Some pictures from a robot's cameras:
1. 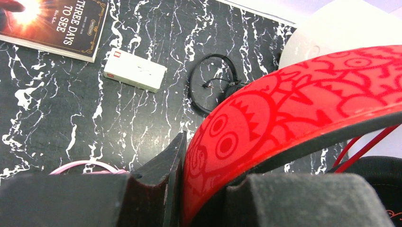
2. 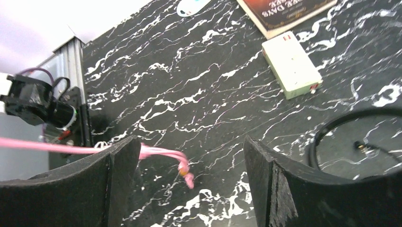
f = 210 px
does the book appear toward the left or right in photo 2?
Right.
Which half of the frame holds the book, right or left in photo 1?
Left.
